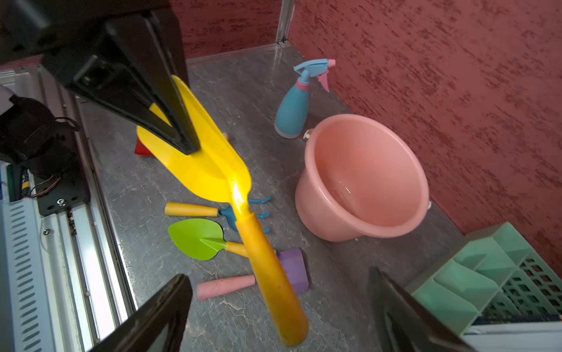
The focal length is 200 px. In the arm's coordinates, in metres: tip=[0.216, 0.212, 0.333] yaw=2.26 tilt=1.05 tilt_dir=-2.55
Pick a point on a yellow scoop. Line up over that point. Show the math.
Yellow scoop: at (211, 171)
Going straight down, the gripper lands at: (262, 294)
Error right in the picture ≈ -0.048 m
Error up in the picture ≈ 0.073 m
Picture right, in the arm's axes = (cos(yaw), sin(yaw)) = (cos(2.26), sin(2.26)) = (-0.636, 0.772)
Picture up, in the arm's axes = (-sin(yaw), cos(yaw)) = (-0.772, -0.636)
Move = error right × picture right + error up × picture up = -0.048 × (-0.636, 0.772) + 0.073 × (-0.772, -0.636) = (-0.026, -0.083) m
Target = tip + move = (0.216, 0.212) + (-0.026, -0.083) = (0.190, 0.129) m
Distance to move = √((-0.026)² + (-0.083)²) = 0.087 m
Lined up before the move (within 0.02 m)? 0.087 ≥ 0.02, so no
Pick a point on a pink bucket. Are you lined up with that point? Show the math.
Pink bucket: at (361, 187)
Going straight down, the gripper lands at: (262, 294)
Error right in the picture ≈ 0.242 m
Error up in the picture ≈ 0.214 m
Picture right, in the arm's axes = (cos(yaw), sin(yaw)) = (cos(2.26), sin(2.26)) = (-0.636, 0.772)
Picture up, in the arm's axes = (-sin(yaw), cos(yaw)) = (-0.772, -0.636)
Move = error right × picture right + error up × picture up = 0.242 × (-0.636, 0.772) + 0.214 × (-0.772, -0.636) = (-0.319, 0.051) m
Target = tip + move = (0.216, 0.212) + (-0.319, 0.051) = (-0.103, 0.263) m
Distance to move = √((-0.319)² + 0.051²) = 0.323 m
Lined up (within 0.02 m)? 0.323 ≥ 0.02, so no
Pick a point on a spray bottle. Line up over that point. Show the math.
Spray bottle: at (291, 115)
Going straight down, the gripper lands at: (262, 294)
Error right in the picture ≈ 0.073 m
Error up in the picture ≈ 0.373 m
Picture right, in the arm's axes = (cos(yaw), sin(yaw)) = (cos(2.26), sin(2.26)) = (-0.636, 0.772)
Picture up, in the arm's axes = (-sin(yaw), cos(yaw)) = (-0.772, -0.636)
Move = error right × picture right + error up × picture up = 0.073 × (-0.636, 0.772) + 0.373 × (-0.772, -0.636) = (-0.334, -0.181) m
Target = tip + move = (0.216, 0.212) + (-0.334, -0.181) = (-0.118, 0.031) m
Distance to move = √((-0.334)² + (-0.181)²) = 0.380 m
Lined up before the move (within 0.02 m)? 0.380 ≥ 0.02, so no
